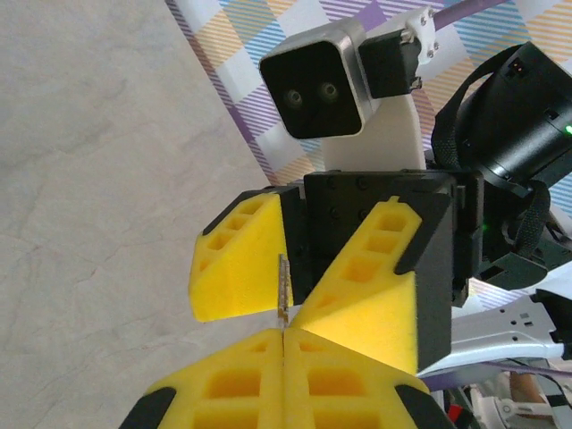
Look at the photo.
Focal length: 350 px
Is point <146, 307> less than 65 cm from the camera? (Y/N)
Y
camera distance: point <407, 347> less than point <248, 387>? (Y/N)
N
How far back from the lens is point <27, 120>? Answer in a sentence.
It's about 36 cm away.
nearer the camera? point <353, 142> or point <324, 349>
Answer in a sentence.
Point <324, 349> is in front.
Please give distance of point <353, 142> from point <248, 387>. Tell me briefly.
Around 12 cm.
